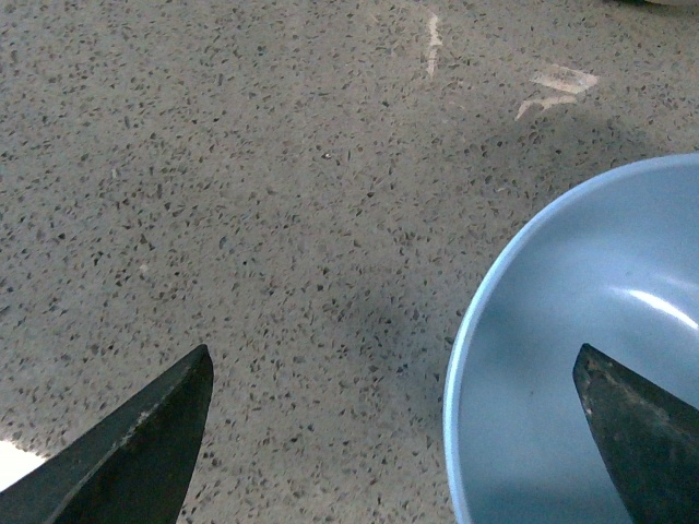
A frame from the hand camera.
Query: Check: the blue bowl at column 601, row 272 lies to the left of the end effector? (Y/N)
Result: N
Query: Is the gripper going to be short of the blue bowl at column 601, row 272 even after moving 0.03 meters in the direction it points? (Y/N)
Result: Y
